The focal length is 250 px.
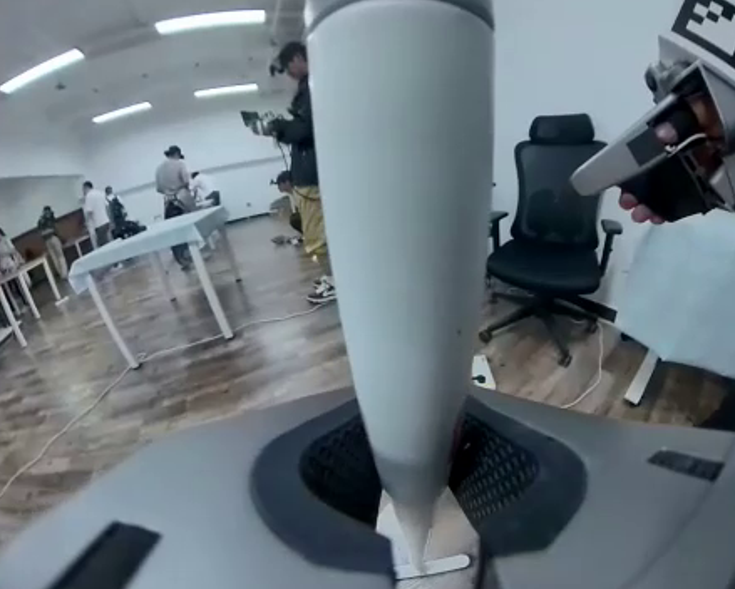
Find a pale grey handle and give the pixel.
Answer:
(407, 169)

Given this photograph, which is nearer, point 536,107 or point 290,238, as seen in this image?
point 536,107

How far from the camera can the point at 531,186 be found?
1.115m

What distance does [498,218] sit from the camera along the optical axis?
1070 mm

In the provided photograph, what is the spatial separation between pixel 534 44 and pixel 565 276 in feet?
4.684

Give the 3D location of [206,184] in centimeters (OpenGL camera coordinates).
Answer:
(-372.6, 234.5, -505.5)

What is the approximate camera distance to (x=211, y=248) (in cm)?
394.3

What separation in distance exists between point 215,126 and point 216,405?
6157 mm

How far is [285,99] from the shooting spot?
15.533 feet

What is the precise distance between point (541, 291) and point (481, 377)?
1.467 ft

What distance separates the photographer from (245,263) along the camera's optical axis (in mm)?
3050

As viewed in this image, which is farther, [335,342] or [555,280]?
[335,342]

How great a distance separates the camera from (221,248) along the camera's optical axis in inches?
157.51

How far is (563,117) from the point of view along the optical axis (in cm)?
87.6

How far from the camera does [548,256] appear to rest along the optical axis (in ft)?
3.346

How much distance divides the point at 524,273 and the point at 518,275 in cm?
3.0

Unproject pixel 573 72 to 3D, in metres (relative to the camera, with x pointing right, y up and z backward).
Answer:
(1.064, 1.173, -0.752)

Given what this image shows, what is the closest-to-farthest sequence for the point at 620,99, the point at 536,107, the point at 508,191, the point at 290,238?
the point at 620,99, the point at 536,107, the point at 508,191, the point at 290,238
